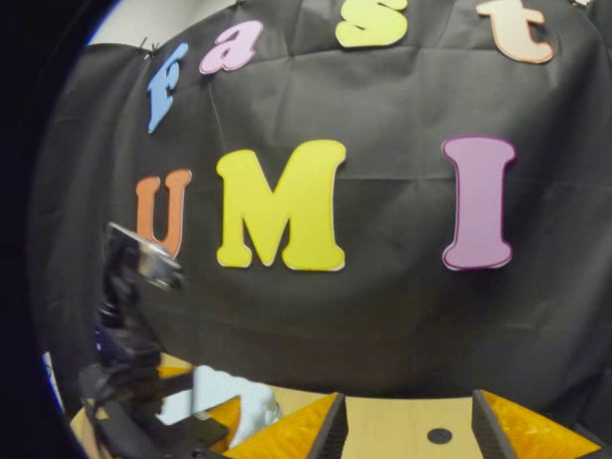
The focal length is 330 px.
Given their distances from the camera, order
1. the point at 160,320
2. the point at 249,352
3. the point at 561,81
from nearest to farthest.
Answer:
the point at 561,81
the point at 249,352
the point at 160,320

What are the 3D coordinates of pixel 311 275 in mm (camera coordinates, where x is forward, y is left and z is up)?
(718, -10, -118)

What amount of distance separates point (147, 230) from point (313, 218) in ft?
2.132

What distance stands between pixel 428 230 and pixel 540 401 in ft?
2.116

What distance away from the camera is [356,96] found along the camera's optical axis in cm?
70.9

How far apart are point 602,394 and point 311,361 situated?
871 mm

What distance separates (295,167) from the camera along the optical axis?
0.740 meters

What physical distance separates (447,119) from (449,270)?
0.386 m

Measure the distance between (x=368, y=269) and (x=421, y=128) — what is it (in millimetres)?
374

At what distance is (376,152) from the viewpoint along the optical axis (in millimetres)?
667

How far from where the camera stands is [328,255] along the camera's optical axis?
0.697 meters

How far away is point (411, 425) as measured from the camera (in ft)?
1.828

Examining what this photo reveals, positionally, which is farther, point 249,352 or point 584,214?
point 249,352

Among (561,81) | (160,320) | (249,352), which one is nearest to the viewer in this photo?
(561,81)

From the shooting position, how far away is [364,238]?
666mm

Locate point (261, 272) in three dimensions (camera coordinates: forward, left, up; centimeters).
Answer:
(77.9, 11.3, -11.7)

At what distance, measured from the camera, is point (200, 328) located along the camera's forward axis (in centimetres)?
89.8

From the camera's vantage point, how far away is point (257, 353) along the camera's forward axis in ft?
2.641

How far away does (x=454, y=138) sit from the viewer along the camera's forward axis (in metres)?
0.603

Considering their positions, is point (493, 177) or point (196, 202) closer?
point (493, 177)

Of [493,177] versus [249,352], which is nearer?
[493,177]

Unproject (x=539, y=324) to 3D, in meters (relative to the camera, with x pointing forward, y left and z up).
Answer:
(0.578, -0.548, -0.262)

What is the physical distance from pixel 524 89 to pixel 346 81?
439 millimetres
